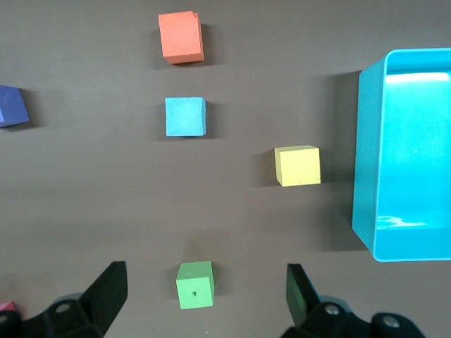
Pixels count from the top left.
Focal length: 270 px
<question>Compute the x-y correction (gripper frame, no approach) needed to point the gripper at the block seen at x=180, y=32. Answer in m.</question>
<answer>0.058 left, 0.242 up</answer>
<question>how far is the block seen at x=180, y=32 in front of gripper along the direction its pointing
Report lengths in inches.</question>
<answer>11.2</answer>
